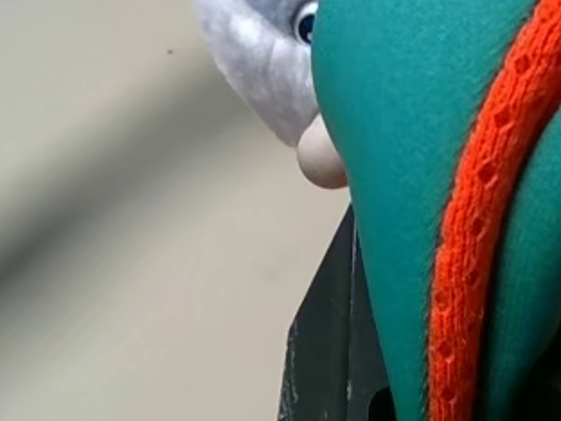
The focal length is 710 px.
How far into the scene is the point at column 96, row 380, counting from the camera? 12.7 inches.
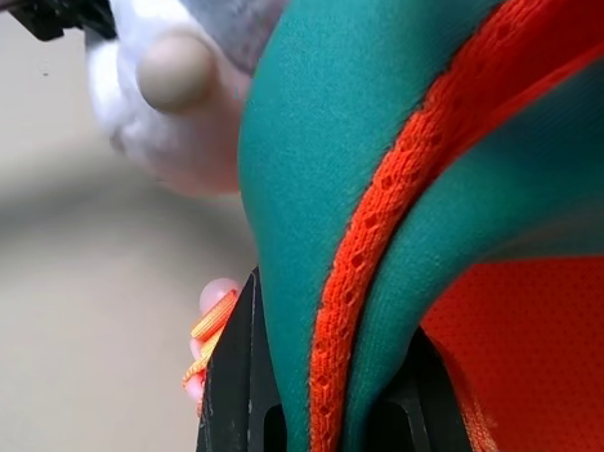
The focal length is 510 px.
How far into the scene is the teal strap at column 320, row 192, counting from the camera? 2.6 inches.
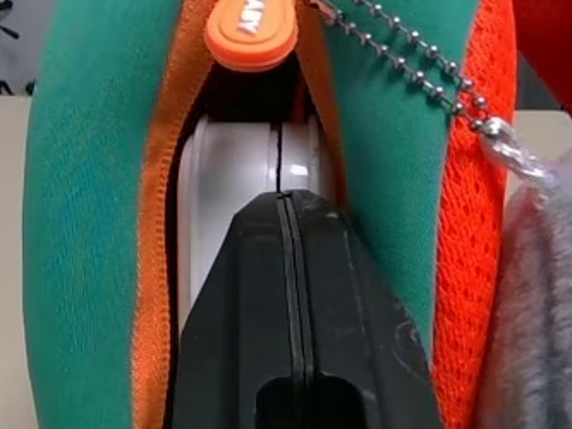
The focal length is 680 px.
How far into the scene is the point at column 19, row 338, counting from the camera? 13.7 inches.
